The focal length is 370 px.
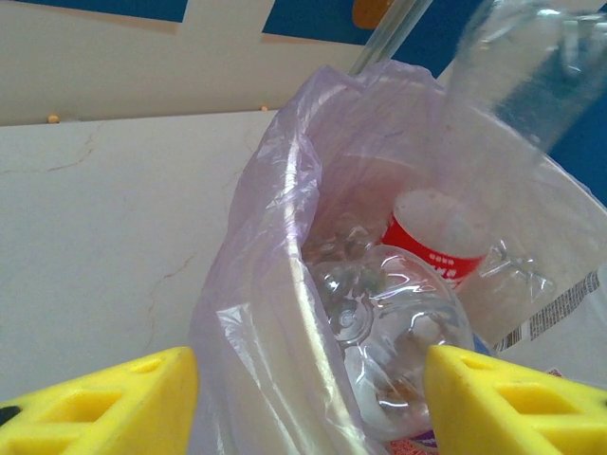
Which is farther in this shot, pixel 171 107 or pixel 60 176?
pixel 171 107

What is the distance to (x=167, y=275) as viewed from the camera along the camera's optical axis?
394 mm

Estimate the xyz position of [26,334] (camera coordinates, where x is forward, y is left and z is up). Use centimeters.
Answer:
(30.6, 23.0, -8.9)

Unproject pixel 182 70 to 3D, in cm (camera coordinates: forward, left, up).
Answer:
(50.6, 16.6, 21.3)

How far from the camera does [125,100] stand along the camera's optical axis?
0.493 metres

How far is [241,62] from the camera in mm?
553

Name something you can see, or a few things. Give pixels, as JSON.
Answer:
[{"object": "red-labelled bottle", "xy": [439, 242]}, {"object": "clear bottle", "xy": [398, 322]}]

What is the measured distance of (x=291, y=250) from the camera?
0.310ft

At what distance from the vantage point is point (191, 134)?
20.93 inches

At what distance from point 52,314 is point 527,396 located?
367mm

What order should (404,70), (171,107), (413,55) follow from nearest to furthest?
(404,70)
(171,107)
(413,55)

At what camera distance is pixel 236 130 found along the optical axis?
0.586 m

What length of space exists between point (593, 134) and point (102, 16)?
2.130 ft

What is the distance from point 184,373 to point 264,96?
0.623 meters

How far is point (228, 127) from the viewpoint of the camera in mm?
579

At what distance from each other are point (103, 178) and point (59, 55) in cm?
13.6

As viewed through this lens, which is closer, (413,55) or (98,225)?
(98,225)

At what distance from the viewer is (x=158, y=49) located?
0.458 m
